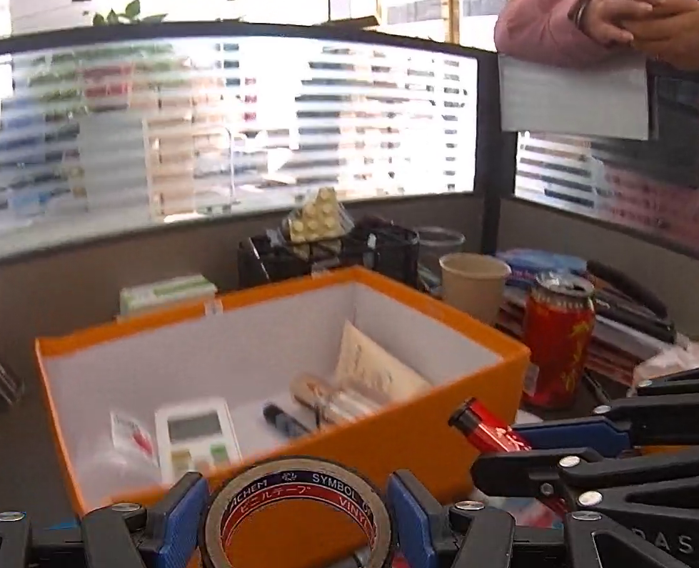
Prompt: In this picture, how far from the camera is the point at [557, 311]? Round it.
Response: 0.43 metres

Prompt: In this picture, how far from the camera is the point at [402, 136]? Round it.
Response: 0.69 metres

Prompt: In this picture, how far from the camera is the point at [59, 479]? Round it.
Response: 0.34 metres

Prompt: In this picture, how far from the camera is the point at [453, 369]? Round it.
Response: 0.40 metres

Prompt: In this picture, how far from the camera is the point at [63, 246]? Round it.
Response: 0.48 metres

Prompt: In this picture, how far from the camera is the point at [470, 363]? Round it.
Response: 0.38 metres

